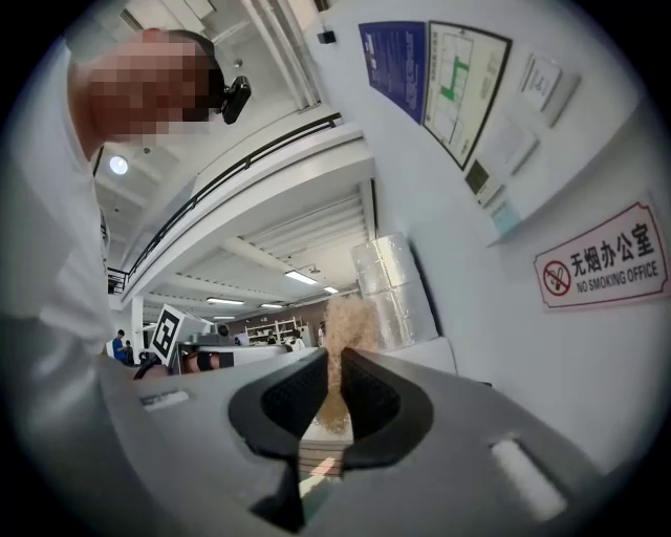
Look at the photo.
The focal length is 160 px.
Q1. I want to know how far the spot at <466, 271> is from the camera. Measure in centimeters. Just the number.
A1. 46.2

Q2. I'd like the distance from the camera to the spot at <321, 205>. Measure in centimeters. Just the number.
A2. 194.6

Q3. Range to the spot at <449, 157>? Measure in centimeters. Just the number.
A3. 32.0

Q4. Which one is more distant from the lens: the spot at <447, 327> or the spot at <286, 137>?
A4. spot at <286, 137>

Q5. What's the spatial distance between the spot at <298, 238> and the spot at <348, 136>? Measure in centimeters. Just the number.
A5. 170.7

